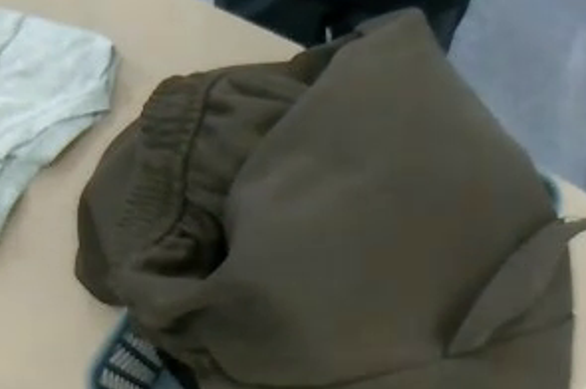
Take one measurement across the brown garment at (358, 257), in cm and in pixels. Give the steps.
Actual size ≈ 24.4 cm
Edges: (189, 379), (518, 143)
Size in the image = √((518 - 189)² + (379 - 143)²) = 405 px
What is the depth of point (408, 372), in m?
0.37
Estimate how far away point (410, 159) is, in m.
0.37
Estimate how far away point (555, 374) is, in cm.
41.2
